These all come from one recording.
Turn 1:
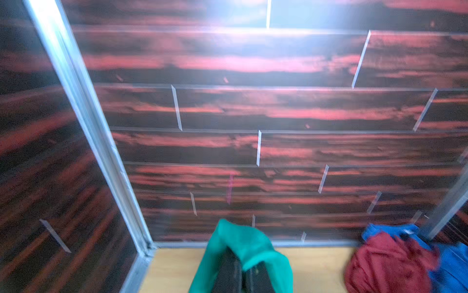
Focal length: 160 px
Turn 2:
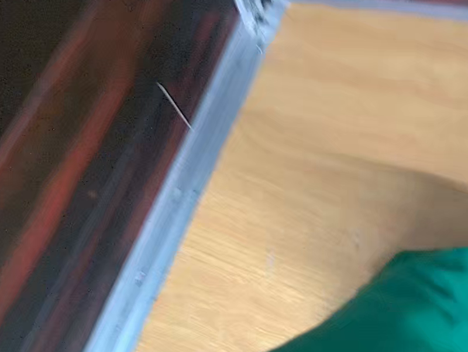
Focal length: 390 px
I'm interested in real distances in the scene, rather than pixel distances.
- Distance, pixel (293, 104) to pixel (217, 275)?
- about 18.8 cm
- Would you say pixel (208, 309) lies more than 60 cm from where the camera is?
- no
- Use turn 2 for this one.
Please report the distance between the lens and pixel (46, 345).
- about 38.5 cm
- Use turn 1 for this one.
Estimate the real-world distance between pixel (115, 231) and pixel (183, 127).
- about 41.1 cm
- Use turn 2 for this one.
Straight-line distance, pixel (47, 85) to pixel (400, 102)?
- about 32.3 cm
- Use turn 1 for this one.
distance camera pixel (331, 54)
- about 37.2 cm
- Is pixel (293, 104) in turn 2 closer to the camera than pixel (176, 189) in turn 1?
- yes
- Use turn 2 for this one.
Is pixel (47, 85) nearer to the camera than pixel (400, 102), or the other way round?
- pixel (47, 85)
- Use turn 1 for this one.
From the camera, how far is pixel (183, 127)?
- about 44.9 cm
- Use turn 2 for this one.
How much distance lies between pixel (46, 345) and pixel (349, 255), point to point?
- about 29.8 cm
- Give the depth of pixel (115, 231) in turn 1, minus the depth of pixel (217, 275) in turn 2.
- 16.0 cm
